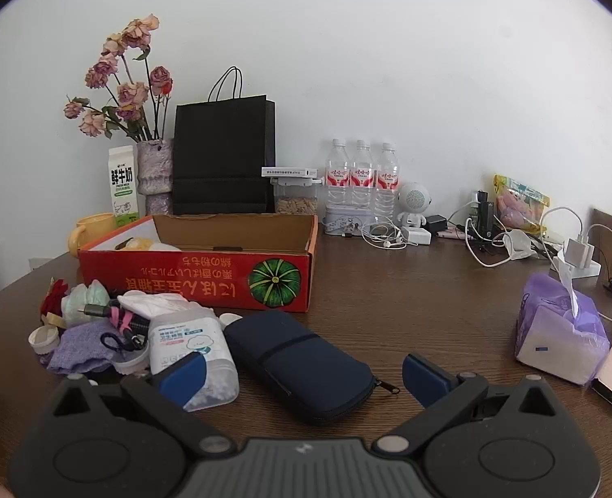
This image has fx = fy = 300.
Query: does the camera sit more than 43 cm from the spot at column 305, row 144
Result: Yes.
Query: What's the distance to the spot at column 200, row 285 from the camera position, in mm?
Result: About 338 mm.
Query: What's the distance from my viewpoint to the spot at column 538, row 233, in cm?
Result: I'd say 70.8 cm.
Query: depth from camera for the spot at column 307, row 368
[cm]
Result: Around 20.9 cm.
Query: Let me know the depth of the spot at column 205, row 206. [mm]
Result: I'd estimate 732 mm.
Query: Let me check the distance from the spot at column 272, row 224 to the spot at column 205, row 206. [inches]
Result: About 10.9 in.
